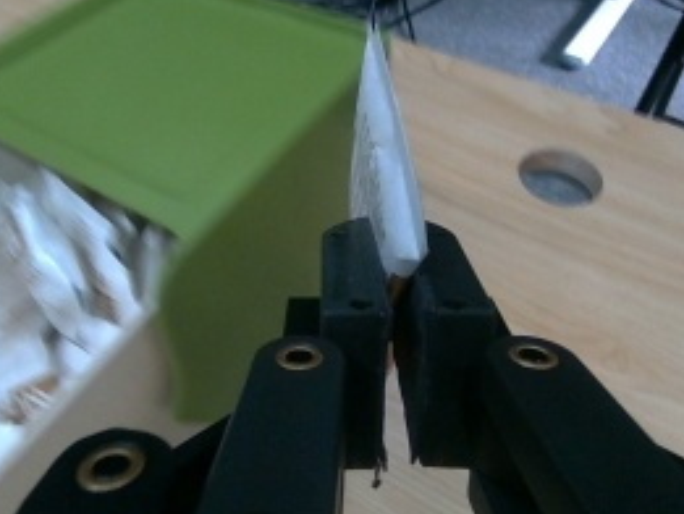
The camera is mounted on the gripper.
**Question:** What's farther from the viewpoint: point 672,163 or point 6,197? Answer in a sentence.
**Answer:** As for point 672,163 and point 6,197, the farther away is point 672,163.

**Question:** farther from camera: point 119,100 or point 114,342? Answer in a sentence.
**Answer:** Measured from the camera, the farther of point 119,100 and point 114,342 is point 119,100.

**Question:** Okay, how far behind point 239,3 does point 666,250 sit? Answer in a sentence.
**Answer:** How much farther point 666,250 is than point 239,3 from the camera: 2.8 inches.

